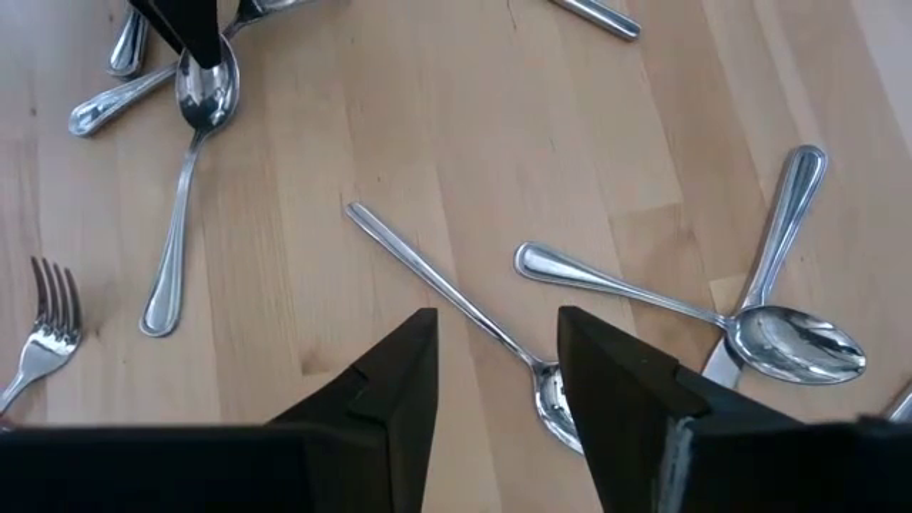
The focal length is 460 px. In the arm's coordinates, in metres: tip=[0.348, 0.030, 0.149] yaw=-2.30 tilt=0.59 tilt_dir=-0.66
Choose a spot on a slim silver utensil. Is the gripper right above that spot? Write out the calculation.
Slim silver utensil: pixel (54, 337)
Spot straight below the gripper: (484, 348)
Offset right in the image ≈ -0.236 m
Offset up in the image ≈ 0.005 m
Image right, in the arm's axes = (cos(yaw), sin(yaw)) = (cos(-2.30), sin(-2.30)) = (-0.666, -0.746)
Image up, in the arm's axes = (-sin(yaw), cos(yaw)) = (0.746, -0.666)
Move = offset right · image right + offset up · image up = -0.236 · (-0.666, -0.746) + 0.005 · (0.746, -0.666) = (0.161, 0.173) m
Goal = tip + move = (0.348, 0.030) + (0.161, 0.173) = (0.509, 0.203) m
Distance to move = √(0.161² + 0.173²) = 0.236 m
Lined up (within 0.02 m)? 0.236 ≥ 0.02, so no
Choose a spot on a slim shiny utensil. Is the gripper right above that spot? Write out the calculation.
Slim shiny utensil: pixel (207, 87)
Spot straight below the gripper: (484, 348)
Offset right in the image ≈ -0.159 m
Offset up in the image ≈ 0.146 m
Image right, in the arm's axes = (cos(yaw), sin(yaw)) = (cos(-2.30), sin(-2.30)) = (-0.666, -0.746)
Image up, in the arm's axes = (-sin(yaw), cos(yaw)) = (0.746, -0.666)
Move = offset right · image right + offset up · image up = -0.159 · (-0.666, -0.746) + 0.146 · (0.746, -0.666) = (0.215, 0.021) m
Goal = tip + move = (0.348, 0.030) + (0.215, 0.021) = (0.563, 0.051) m
Distance to move = √(0.215² + 0.021²) = 0.216 m
Lined up (within 0.02 m)? 0.216 ≥ 0.02, so no
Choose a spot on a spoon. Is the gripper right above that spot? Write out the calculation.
Spoon: pixel (790, 344)
Spot straight below the gripper: (484, 348)
Offset right in the image ≈ 0.155 m
Offset up in the image ≈ 0.002 m
Image right, in the arm's axes = (cos(yaw), sin(yaw)) = (cos(-2.30), sin(-2.30)) = (-0.666, -0.746)
Image up, in the arm's axes = (-sin(yaw), cos(yaw)) = (0.746, -0.666)
Move = offset right · image right + offset up · image up = 0.155 · (-0.666, -0.746) + 0.002 · (0.746, -0.666) = (-0.102, -0.117) m
Goal = tip + move = (0.348, 0.030) + (-0.102, -0.117) = (0.246, -0.087) m
Distance to move = √((-0.102)² + (-0.117)²) = 0.155 m
Lined up (within 0.02 m)? 0.155 ≥ 0.02, so no
